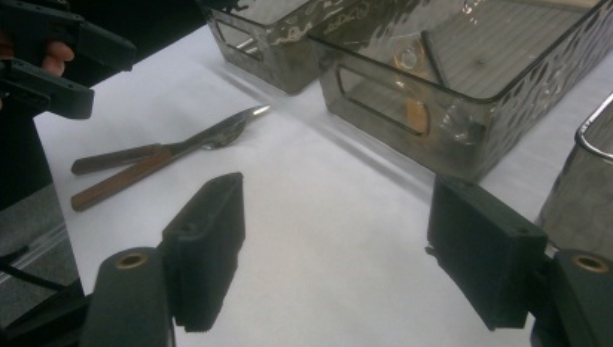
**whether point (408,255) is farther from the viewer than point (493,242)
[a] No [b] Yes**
b

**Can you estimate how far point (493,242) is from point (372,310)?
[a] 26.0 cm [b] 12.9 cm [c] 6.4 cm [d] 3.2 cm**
b

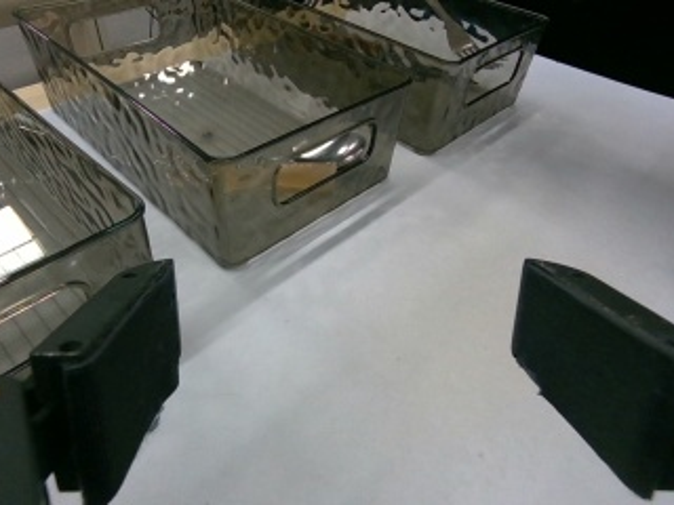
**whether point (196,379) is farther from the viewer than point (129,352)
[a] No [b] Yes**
b

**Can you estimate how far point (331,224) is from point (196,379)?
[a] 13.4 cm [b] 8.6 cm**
a

